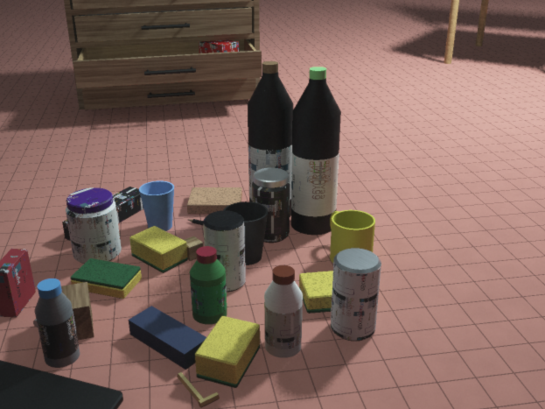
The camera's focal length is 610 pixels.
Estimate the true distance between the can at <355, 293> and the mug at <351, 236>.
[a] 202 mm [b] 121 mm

a

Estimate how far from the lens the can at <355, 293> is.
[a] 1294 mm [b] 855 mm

b

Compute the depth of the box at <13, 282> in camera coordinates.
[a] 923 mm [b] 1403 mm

a

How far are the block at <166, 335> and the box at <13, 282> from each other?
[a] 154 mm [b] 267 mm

b

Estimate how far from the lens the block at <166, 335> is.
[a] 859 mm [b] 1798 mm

a

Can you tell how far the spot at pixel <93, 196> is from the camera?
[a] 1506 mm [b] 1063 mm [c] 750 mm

b

